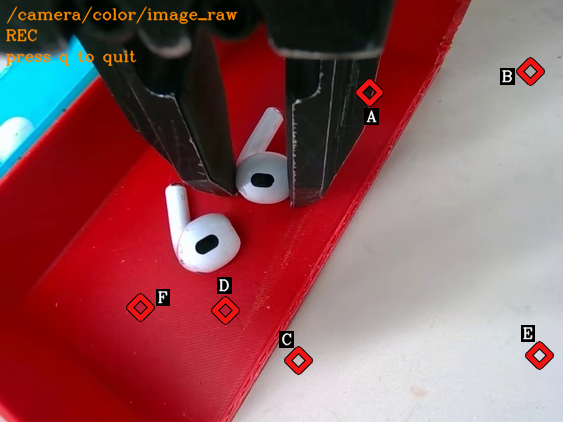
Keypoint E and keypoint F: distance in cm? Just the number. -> 10.6
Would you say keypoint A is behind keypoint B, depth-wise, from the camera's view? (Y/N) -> N
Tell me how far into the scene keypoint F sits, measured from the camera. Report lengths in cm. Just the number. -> 9.9
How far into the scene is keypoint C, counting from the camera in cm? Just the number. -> 9.0
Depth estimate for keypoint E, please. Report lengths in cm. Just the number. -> 8.5
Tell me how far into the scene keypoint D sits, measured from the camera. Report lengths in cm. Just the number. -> 9.5
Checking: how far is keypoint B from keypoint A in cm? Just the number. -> 8.4
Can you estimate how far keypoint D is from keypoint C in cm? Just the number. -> 2.3
